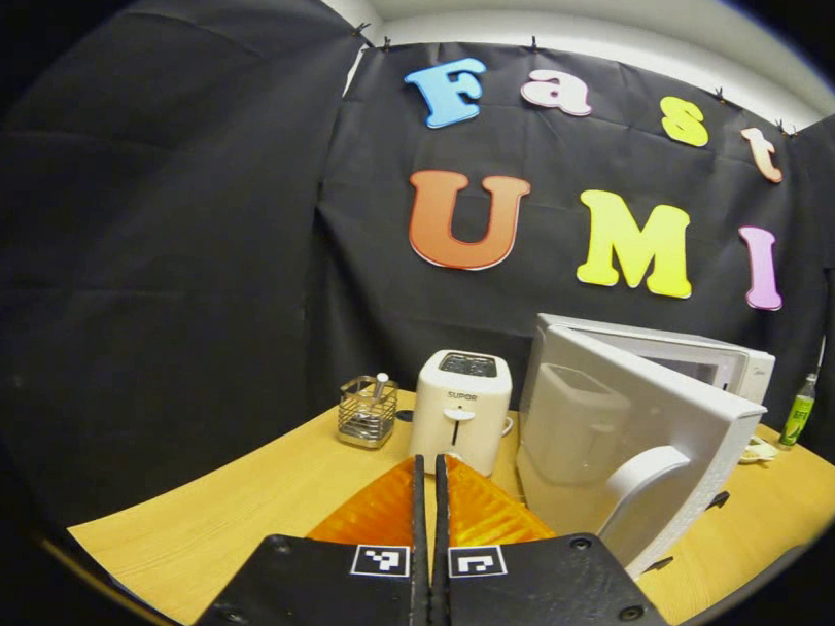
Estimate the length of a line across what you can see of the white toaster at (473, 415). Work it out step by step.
Real size ~ 11.5 cm
Endpoints: (414, 408), (506, 419)
Size in the image = sqrt((506 - 414)**2 + (419 - 408)**2) = 93 px
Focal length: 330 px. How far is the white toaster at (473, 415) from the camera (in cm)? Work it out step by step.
Distance from the camera = focal length * real size / size in the image = 330 * 11.5 / 93 = 40.8 cm
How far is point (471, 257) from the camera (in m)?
0.81
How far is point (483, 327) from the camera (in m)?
0.81
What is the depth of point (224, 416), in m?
0.64
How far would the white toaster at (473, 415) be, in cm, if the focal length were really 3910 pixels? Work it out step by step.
Distance from the camera = focal length * real size / size in the image = 3910 * 11.5 / 93 = 483.5 cm
